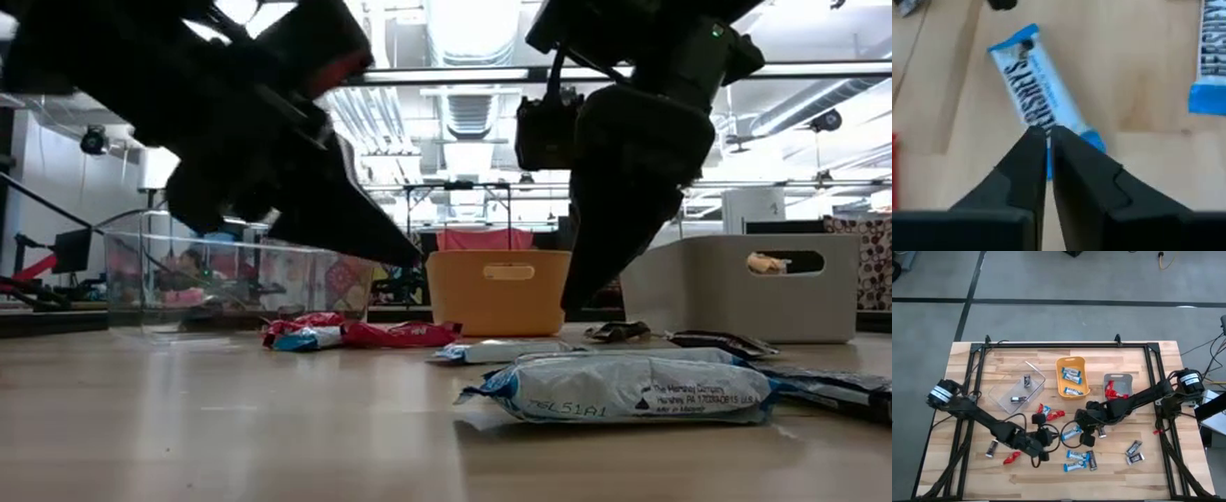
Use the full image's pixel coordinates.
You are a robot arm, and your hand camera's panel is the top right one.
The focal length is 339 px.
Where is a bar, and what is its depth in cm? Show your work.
Pixel: (1035, 88)
Endpoints: (1020, 115), (1066, 88)
Size in the image = √((1066 − 1020)² + (115 − 88)²) = 53 px
Physical size ≈ 2.8 cm
Depth = focal length × physical size / size in the image = 339 × 2.8 / 53 = 17.9 cm
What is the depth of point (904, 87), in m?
0.215
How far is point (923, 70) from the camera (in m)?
0.218
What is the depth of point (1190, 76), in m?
0.168
